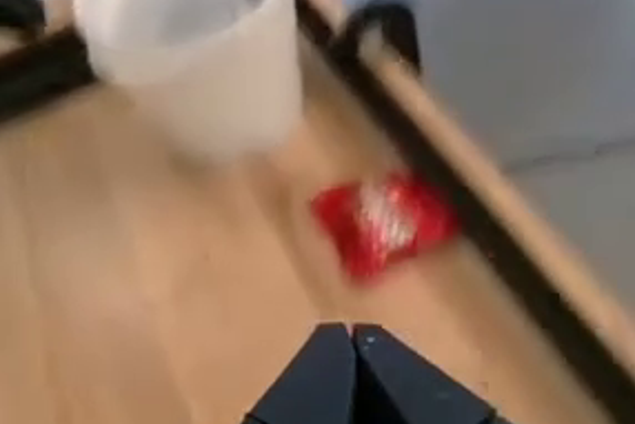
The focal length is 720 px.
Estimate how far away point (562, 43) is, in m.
1.802
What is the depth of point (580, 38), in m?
1.800
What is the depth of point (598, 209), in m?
1.471
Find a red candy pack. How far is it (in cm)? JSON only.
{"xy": [387, 218], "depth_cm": 42.9}
